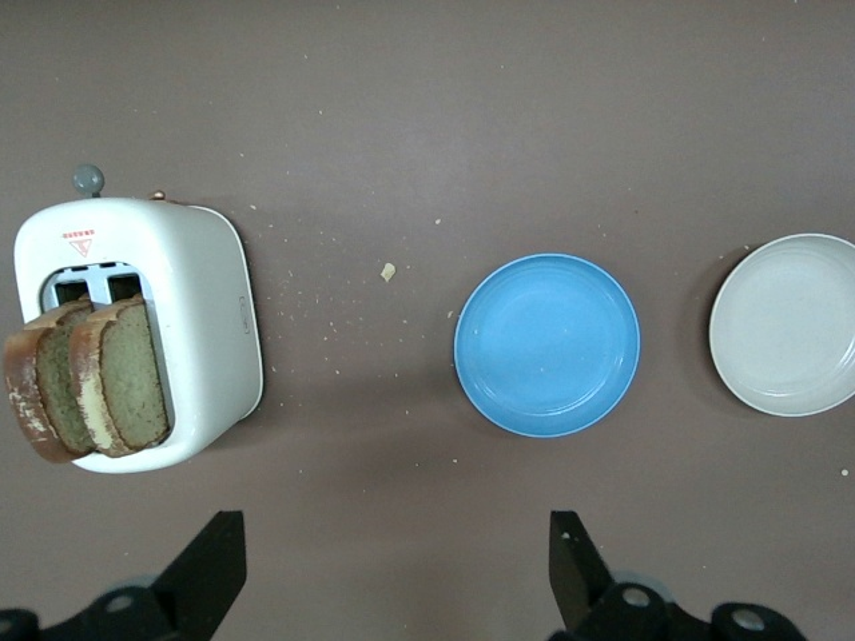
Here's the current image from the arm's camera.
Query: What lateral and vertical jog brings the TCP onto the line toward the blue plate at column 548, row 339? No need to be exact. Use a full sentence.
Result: In the wrist camera view, aligning the jaws with the blue plate takes a move of 14 centimeters right and 1 centimeter up.
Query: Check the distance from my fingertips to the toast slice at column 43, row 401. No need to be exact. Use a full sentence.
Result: The toast slice at column 43, row 401 lies roughly 30 centimeters from the fingertips.
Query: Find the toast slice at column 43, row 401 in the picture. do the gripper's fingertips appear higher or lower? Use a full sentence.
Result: In the picture, the gripper's fingertips appear lower than the toast slice at column 43, row 401.
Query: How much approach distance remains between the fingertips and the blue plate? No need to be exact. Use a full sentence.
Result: Only counting the approach direction, the blue plate is forward of the fingertip plane by 41 centimeters.
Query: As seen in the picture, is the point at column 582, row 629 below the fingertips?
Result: Yes.
